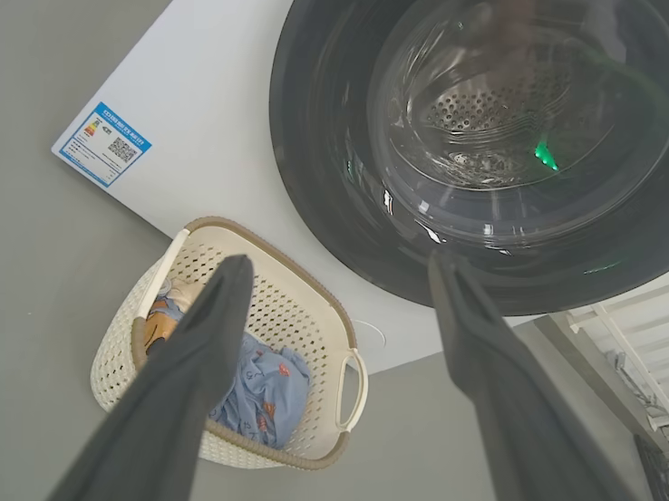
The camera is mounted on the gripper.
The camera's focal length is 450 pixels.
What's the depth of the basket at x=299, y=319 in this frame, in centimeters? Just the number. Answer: 63.0
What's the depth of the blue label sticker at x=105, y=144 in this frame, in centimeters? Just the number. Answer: 50.1
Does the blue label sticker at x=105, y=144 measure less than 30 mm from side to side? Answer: no
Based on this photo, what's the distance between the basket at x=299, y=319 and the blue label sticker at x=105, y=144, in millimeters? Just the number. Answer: 335
